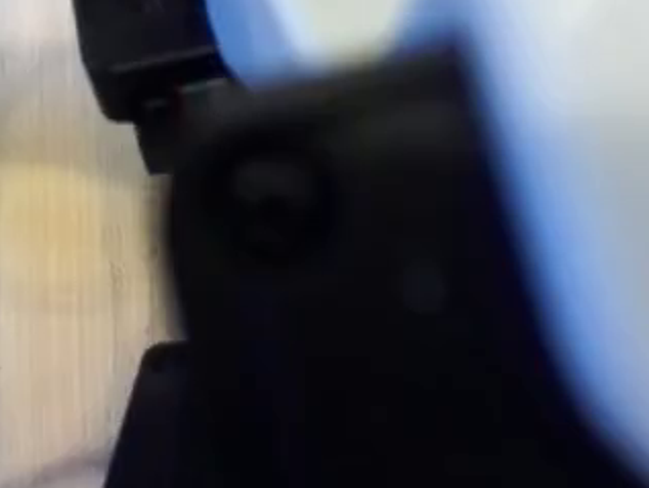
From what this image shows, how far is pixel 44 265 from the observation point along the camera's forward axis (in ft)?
1.034

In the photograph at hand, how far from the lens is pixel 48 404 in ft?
1.001

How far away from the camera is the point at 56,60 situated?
33.2cm

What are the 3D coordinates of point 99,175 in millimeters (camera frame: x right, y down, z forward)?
(-96, -29, 324)

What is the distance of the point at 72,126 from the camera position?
0.327 meters

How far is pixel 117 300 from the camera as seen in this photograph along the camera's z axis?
31.5 cm

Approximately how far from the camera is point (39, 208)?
1.048ft

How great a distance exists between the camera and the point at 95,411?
306mm

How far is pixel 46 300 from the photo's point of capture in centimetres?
31.3

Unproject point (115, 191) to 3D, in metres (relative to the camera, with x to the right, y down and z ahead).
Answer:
(-0.089, -0.022, 0.323)

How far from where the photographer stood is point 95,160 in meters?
0.325
